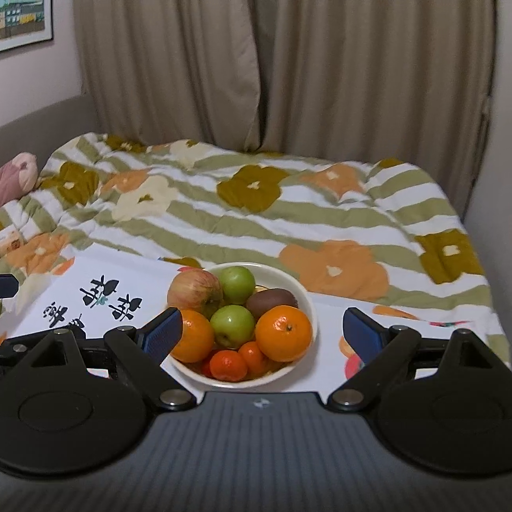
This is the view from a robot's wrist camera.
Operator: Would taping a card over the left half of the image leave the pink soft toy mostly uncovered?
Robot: no
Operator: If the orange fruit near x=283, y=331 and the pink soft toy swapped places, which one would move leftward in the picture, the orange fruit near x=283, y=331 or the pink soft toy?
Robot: the orange fruit
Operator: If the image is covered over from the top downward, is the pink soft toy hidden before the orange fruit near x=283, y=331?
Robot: yes
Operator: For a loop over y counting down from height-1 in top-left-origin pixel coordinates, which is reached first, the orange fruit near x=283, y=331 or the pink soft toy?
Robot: the orange fruit
